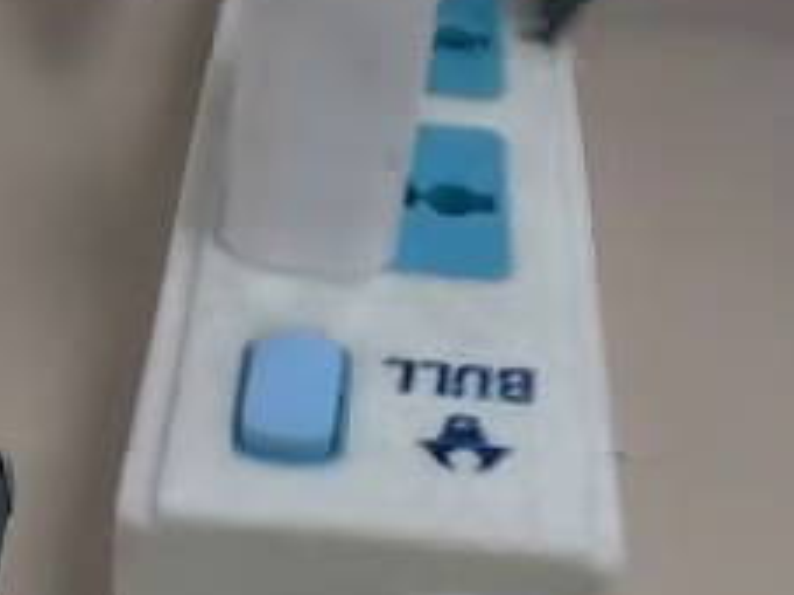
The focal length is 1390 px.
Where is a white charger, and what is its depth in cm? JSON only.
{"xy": [344, 29], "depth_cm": 14.9}
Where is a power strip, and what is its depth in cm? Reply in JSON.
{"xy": [379, 414], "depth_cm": 16.2}
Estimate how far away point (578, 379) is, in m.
0.168
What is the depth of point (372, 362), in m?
0.166
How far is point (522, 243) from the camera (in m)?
0.184
